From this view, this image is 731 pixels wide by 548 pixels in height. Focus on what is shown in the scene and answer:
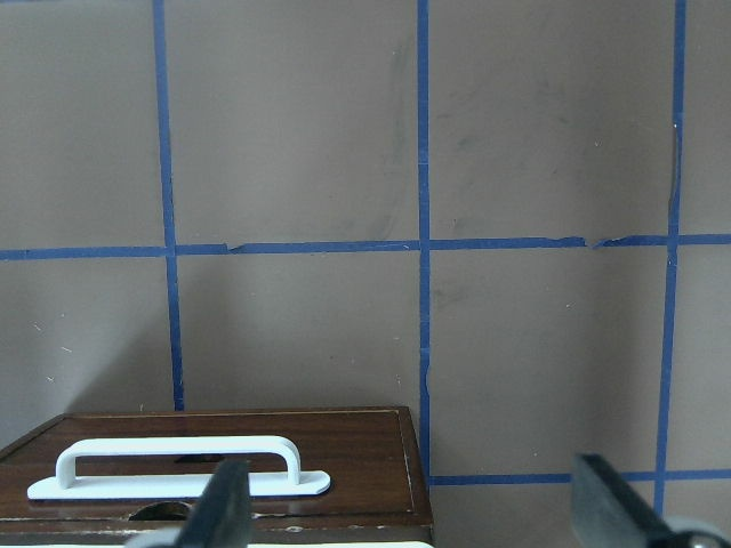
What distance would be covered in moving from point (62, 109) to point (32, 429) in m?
0.320

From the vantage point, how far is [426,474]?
532mm

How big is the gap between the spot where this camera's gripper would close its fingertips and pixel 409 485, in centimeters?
22.9

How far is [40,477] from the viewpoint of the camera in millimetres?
391

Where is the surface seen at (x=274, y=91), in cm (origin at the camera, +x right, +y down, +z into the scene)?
(-9.1, -16.7, 49.2)

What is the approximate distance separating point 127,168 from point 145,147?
2.7 centimetres

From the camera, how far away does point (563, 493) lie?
535 millimetres

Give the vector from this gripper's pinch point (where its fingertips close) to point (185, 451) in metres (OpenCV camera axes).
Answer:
(-0.140, 0.065, 0.206)

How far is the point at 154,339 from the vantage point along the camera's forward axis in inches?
20.44

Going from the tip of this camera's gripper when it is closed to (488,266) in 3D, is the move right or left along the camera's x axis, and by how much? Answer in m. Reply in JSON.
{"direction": "right", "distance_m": 0.101}

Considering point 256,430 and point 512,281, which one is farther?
point 512,281

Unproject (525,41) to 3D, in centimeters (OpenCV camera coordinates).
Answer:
(14.2, -21.1, 48.6)

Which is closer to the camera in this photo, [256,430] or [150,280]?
[256,430]

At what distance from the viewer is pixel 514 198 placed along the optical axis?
0.502m

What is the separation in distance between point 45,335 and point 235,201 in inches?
9.16

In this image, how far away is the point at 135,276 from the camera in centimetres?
51.2

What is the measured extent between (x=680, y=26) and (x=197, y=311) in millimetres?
528

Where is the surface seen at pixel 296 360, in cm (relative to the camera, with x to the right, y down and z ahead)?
(-7.5, 8.8, 52.1)

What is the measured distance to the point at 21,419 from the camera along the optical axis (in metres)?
0.529

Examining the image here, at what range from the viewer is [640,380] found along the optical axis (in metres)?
0.522

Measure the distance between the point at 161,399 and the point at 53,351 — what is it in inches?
4.59

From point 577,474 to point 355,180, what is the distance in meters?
0.392

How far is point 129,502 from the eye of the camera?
35.4cm

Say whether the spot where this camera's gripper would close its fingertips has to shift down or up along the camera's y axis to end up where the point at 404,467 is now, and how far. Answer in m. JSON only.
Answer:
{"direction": "down", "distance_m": 0.088}
